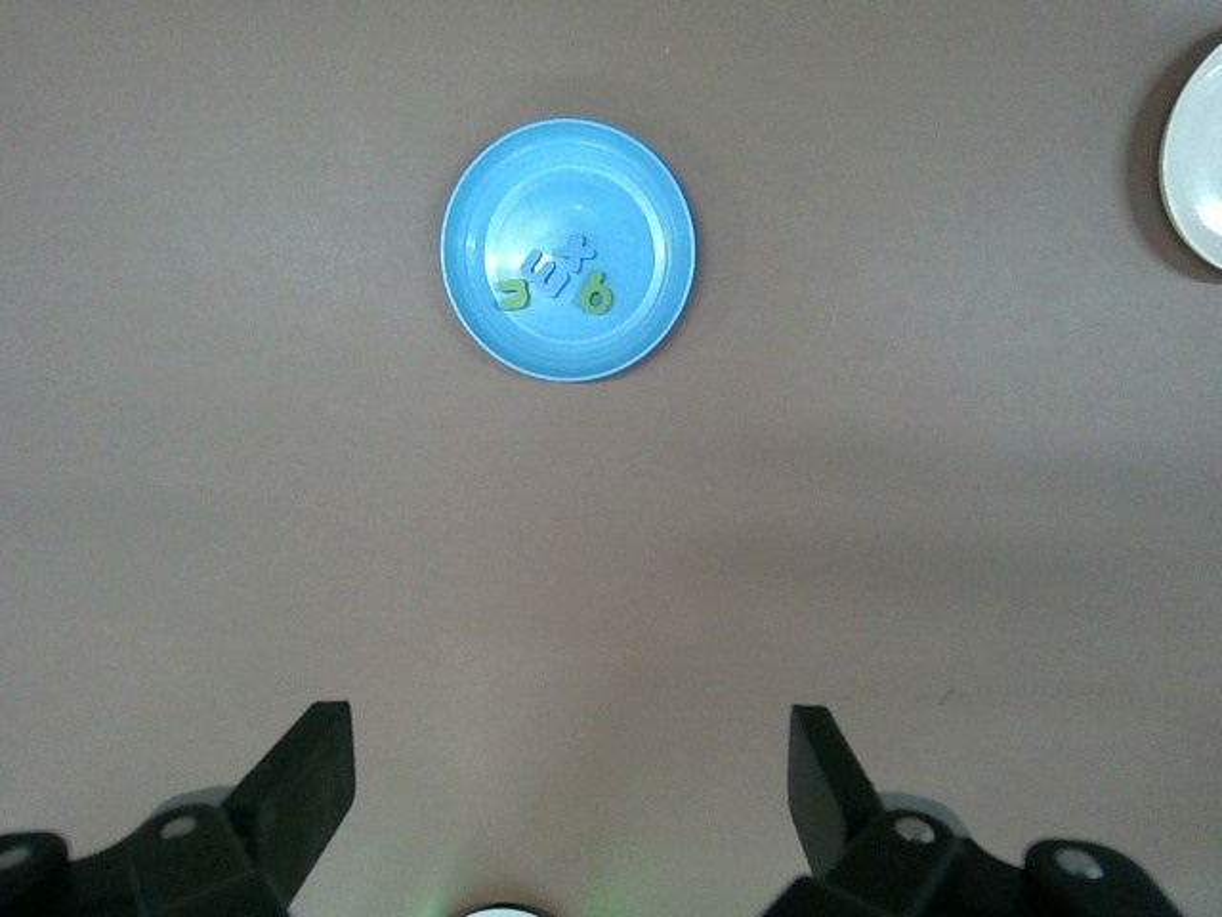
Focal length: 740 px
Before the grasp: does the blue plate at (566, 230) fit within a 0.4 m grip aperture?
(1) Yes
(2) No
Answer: (1) Yes
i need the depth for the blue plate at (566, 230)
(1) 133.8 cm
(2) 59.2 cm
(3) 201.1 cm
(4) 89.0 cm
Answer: (2) 59.2 cm
